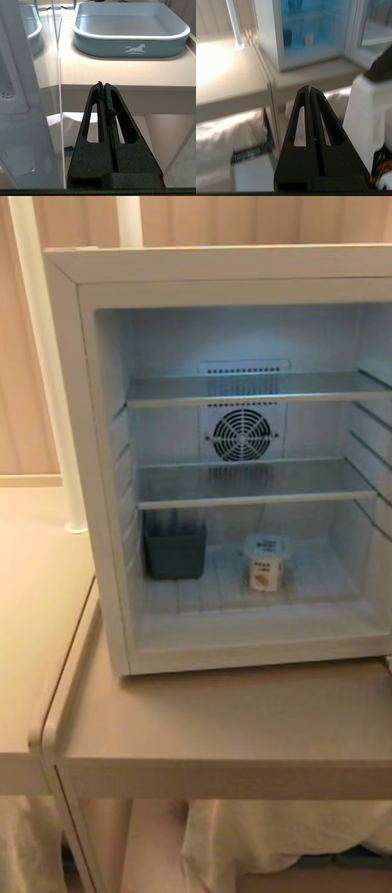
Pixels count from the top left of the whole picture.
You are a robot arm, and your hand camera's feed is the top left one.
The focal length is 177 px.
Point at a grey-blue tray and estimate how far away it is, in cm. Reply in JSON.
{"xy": [129, 27], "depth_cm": 65.5}
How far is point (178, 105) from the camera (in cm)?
44.8
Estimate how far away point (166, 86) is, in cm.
40.1
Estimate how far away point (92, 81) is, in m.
0.411
